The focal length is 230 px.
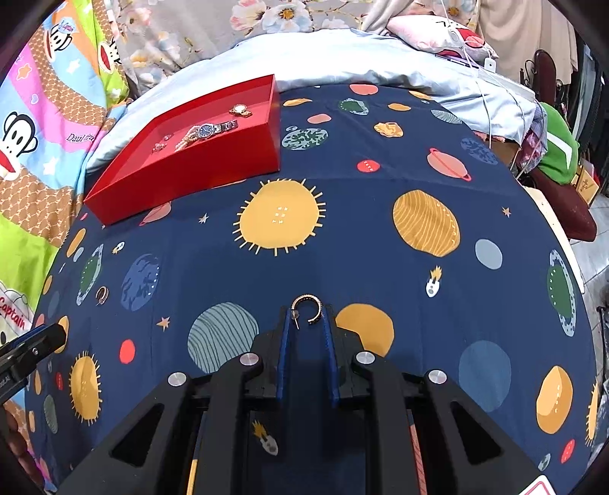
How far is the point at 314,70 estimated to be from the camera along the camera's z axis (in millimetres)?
330

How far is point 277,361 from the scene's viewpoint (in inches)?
3.08

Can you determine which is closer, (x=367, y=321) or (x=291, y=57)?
(x=367, y=321)

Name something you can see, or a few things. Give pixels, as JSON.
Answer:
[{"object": "hoop earring", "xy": [306, 307]}]

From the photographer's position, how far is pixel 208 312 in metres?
0.139

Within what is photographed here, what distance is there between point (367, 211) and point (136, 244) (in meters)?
0.213

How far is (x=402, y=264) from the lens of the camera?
0.136 meters

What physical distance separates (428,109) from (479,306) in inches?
11.65

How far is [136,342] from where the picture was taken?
0.132 metres

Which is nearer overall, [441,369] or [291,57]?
[441,369]

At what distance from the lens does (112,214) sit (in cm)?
20.7

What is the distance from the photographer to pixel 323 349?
0.116 m

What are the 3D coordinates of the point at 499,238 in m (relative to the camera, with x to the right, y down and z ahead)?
(0.144, -0.013, 0.132)

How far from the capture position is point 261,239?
0.163 metres

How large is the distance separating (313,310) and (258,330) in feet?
0.110

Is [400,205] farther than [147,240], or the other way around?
[147,240]

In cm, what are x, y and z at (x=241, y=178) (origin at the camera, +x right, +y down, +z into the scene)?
(-5.9, -7.1, 20.2)

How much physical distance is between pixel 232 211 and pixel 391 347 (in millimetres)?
153
